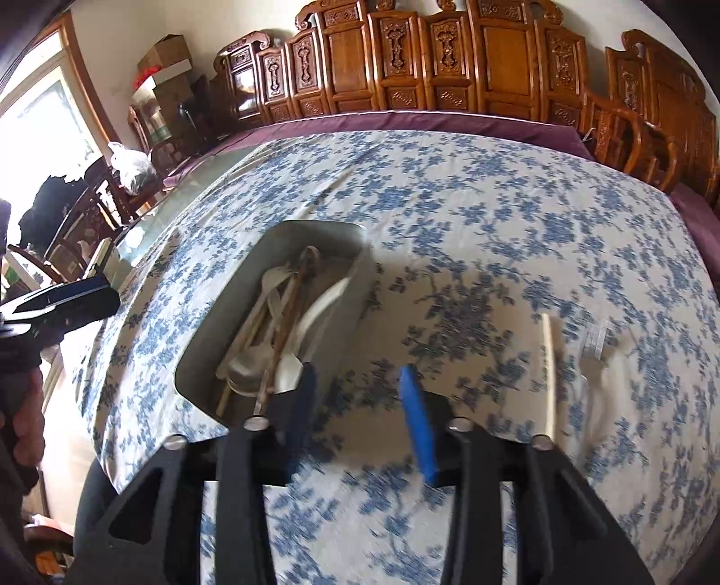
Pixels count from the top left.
Quick one: depth of the pale chopstick near column 549, row 360?
A) 286 millimeters
B) 188 millimeters
C) 435 millimeters

B) 188 millimeters

Quick one: depth of the metal tray near column 216, row 333?
A) 242 millimeters
B) 532 millimeters

A) 242 millimeters

Quick one: depth of the point at column 233, row 154?
A) 1028 millimeters
B) 345 millimeters
C) 714 millimeters
D) 496 millimeters

C) 714 millimeters

Quick one: depth of the fork near column 594, row 347?
A) 184 millimeters
B) 306 millimeters

A) 184 millimeters

